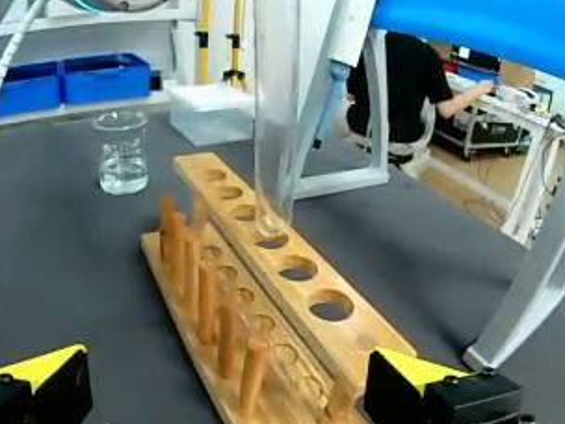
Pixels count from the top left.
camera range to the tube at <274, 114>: 0.18 m
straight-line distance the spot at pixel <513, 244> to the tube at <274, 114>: 0.38 m
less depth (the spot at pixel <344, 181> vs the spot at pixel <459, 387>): The spot at pixel <459, 387>
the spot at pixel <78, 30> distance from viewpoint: 1.85 m
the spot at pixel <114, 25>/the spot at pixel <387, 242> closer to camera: The spot at pixel <387, 242>
